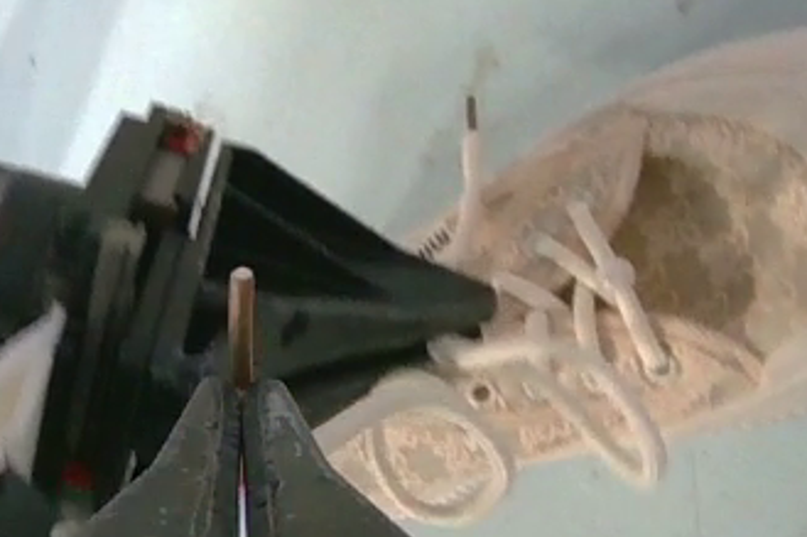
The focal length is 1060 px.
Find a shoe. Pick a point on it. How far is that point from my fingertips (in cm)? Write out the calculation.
Where the fingertips would meet: pixel (241, 393), depth: about 14.9 cm
Shoe: pixel (768, 234), depth: about 25.0 cm
Ahead = object depth - fingertip depth = 25.0 - 14.9 = 10.1 cm
Right of the fingertips: about 12.5 cm
Down from the fingertips: about -2.5 cm
Straight-line distance = sqrt(ahead^2 + right^2 + down^2) = sqrt(10.1^2 + 12.5^2 + (-2.5)^2) = 16.3 cm
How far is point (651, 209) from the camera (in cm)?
28.0
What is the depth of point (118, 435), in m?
0.187
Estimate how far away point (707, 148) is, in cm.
25.6
